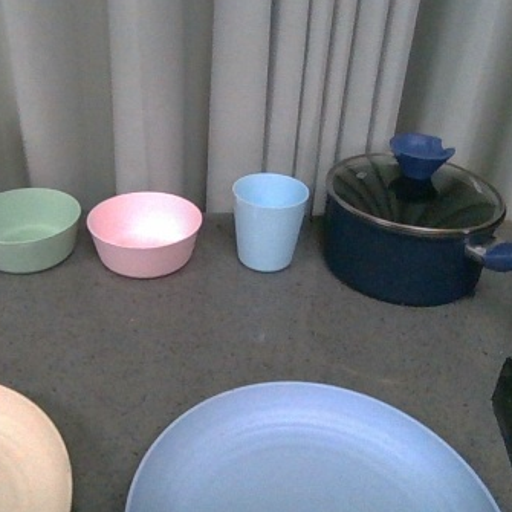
Q: Suppose the planner mirrors the frame horizontally. Which side, right or left, holds the cream plate located at (29, 468)?
A: right
Q: Would turning the camera left reduce the error in centring the cream plate located at (29, 468)?
A: yes
